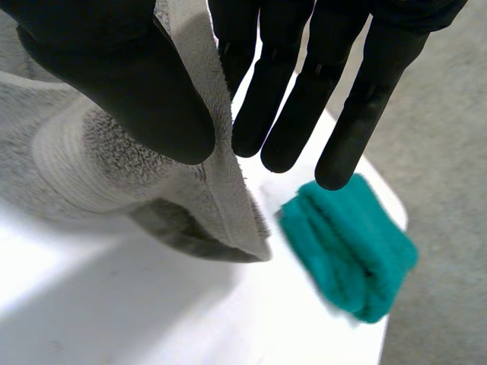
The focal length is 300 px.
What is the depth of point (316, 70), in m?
0.128
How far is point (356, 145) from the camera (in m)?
0.121
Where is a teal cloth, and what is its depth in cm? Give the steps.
Location: (358, 256)
Edge pixels: (304, 185), (393, 302)
Size in the image = √((393 − 304)² + (302 − 185)²) = 147 px
Physical size ≈ 15.1 cm
Distance = focal length × physical size / size in the image = 300 × 15.1 / 147 = 30.8 cm
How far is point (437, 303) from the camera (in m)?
0.715
